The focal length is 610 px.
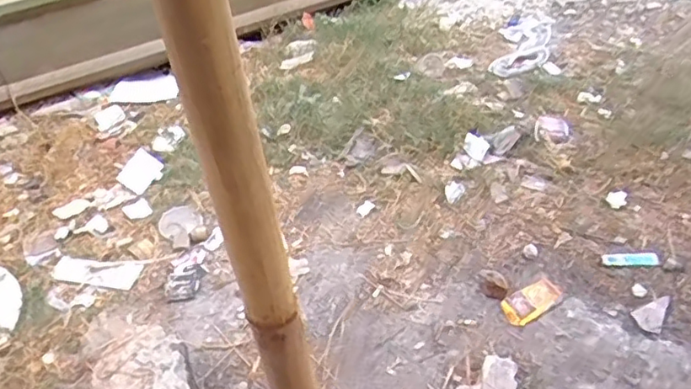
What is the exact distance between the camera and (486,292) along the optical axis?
110.9 cm

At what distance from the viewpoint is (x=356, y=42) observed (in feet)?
6.004

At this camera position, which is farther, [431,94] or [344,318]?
[431,94]

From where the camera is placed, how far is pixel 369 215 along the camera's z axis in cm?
131.8

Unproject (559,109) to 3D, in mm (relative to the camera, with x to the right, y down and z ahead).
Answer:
(519, -206, 1490)

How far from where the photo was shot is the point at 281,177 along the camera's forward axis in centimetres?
146.8

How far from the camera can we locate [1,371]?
107.3cm

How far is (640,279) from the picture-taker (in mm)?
1090

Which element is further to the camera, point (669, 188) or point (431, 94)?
point (431, 94)

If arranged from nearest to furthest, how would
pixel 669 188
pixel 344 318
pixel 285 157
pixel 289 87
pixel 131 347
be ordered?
pixel 131 347, pixel 344 318, pixel 669 188, pixel 285 157, pixel 289 87

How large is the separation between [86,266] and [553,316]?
916 millimetres

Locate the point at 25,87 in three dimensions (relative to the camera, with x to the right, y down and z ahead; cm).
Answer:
(-91.3, -30.4, 175.2)

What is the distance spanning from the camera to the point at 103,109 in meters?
1.745

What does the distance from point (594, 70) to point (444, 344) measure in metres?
0.942

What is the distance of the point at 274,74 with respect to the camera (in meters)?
1.783

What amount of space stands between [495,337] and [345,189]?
50.9 centimetres

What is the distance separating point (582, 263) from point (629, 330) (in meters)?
0.167

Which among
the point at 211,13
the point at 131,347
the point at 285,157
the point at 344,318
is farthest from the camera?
the point at 285,157

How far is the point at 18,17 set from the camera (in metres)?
1.624

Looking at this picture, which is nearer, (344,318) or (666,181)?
(344,318)

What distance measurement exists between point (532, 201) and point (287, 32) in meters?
1.023

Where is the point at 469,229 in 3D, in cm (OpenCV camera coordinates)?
(25.4, 7.1, 125.3)

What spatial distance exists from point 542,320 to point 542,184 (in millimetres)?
385
